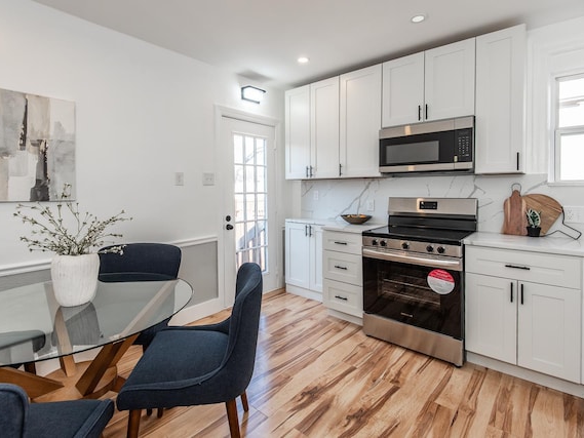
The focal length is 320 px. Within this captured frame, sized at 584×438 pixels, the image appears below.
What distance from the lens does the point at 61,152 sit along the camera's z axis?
7.41 ft

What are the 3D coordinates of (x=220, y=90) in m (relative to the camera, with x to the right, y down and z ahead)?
(-0.75, -1.34, 3.37)

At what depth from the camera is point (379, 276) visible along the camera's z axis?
283cm

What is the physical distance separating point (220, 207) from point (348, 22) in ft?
6.70

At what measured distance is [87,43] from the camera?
2409mm

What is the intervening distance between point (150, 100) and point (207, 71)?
75 cm

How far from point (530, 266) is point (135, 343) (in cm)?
263

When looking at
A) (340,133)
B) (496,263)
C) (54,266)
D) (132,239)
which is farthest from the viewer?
(340,133)

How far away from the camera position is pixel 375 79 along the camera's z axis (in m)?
3.14

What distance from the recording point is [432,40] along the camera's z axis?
9.18 ft

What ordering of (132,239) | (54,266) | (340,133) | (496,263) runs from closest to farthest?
(54,266)
(496,263)
(132,239)
(340,133)

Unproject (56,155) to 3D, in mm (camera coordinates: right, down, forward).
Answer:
(-1647, -446, 2241)

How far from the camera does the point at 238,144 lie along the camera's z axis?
3597 millimetres

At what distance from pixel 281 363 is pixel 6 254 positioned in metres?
2.01

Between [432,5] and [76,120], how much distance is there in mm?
2666

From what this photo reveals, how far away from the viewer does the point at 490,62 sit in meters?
2.52

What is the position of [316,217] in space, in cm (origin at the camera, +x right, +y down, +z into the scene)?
(31, -1, 410)

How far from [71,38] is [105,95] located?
0.42m

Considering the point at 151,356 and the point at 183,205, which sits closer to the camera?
the point at 151,356

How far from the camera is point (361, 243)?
297cm

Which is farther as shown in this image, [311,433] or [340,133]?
[340,133]

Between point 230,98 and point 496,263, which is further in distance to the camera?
point 230,98

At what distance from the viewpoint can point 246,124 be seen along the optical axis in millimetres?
3664
